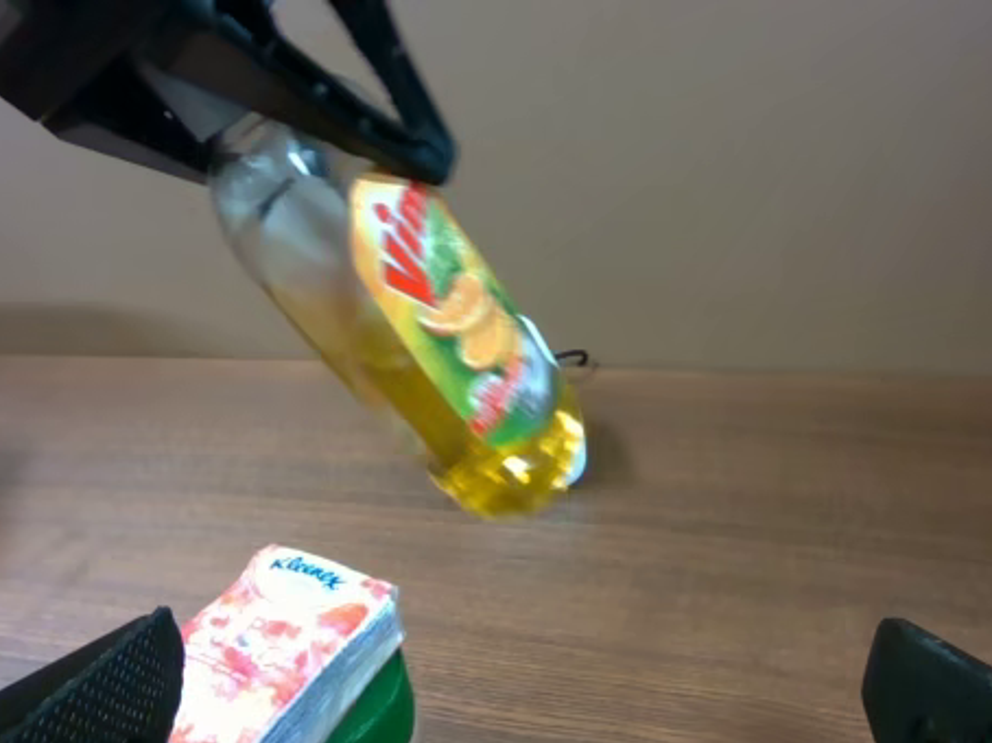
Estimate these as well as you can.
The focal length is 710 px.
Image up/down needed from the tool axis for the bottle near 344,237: Up.
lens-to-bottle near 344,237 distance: 17.6 centimetres.
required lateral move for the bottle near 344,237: Left.
